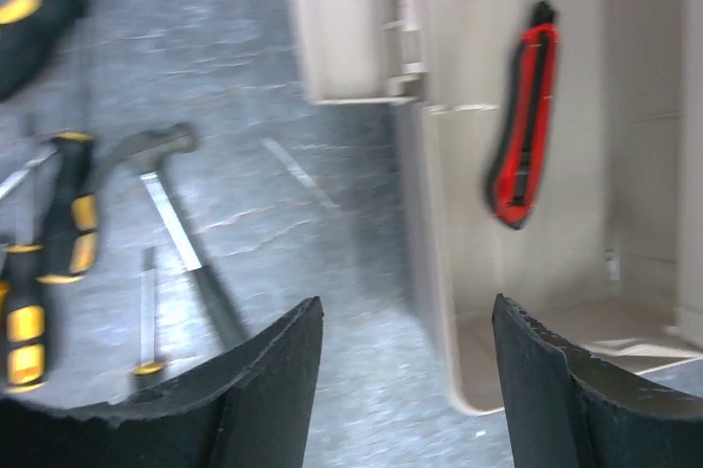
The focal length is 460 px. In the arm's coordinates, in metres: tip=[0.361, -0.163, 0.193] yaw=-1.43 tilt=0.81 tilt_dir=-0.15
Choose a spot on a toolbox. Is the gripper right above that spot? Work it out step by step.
Toolbox: at (680, 203)
Going straight down, the gripper lands at: (336, 251)
Gap right in the picture ≈ 0.172 m
Gap up in the picture ≈ 0.034 m
Picture right, in the arm's axes = (cos(yaw), sin(yaw)) = (cos(-1.43), sin(-1.43)) = (0.140, -0.990)
Picture up, in the arm's axes = (-sin(yaw), cos(yaw)) = (0.990, 0.140)
Move = gap right × picture right + gap up × picture up = 0.172 × (0.140, -0.990) + 0.034 × (0.990, 0.140) = (0.058, -0.166) m
Goal = tip + move = (0.361, -0.163) + (0.058, -0.166) = (0.419, -0.329) m
Distance to move = √(0.058² + (-0.166)²) = 0.176 m
Lined up (within 0.02 m)? 0.176 ≥ 0.02, so no
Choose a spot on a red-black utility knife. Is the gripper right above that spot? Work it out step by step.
Red-black utility knife: at (517, 170)
Going straight down, the gripper lands at: (336, 251)
Gap right in the picture ≈ 0.126 m
Gap up in the picture ≈ 0.058 m
Picture right, in the arm's axes = (cos(yaw), sin(yaw)) = (cos(-1.43), sin(-1.43)) = (0.140, -0.990)
Picture up, in the arm's axes = (-sin(yaw), cos(yaw)) = (0.990, 0.140)
Move = gap right × picture right + gap up × picture up = 0.126 × (0.140, -0.990) + 0.058 × (0.990, 0.140) = (0.075, -0.117) m
Goal = tip + move = (0.361, -0.163) + (0.075, -0.117) = (0.436, -0.280) m
Distance to move = √(0.075² + (-0.117)²) = 0.139 m
Lined up (within 0.02 m)? 0.139 ≥ 0.02, so no
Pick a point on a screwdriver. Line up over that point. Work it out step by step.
Screwdriver: at (11, 41)
Going straight down, the gripper lands at: (336, 251)
Gap right in the picture ≈ -0.168 m
Gap up in the picture ≈ 0.117 m
Picture right, in the arm's axes = (cos(yaw), sin(yaw)) = (cos(-1.43), sin(-1.43)) = (0.140, -0.990)
Picture up, in the arm's axes = (-sin(yaw), cos(yaw)) = (0.990, 0.140)
Move = gap right × picture right + gap up × picture up = -0.168 × (0.140, -0.990) + 0.117 × (0.990, 0.140) = (0.092, 0.183) m
Goal = tip + move = (0.361, -0.163) + (0.092, 0.183) = (0.453, 0.020) m
Distance to move = √(0.092² + 0.183²) = 0.205 m
Lined up before the move (within 0.02 m)? 0.205 ≥ 0.02, so no
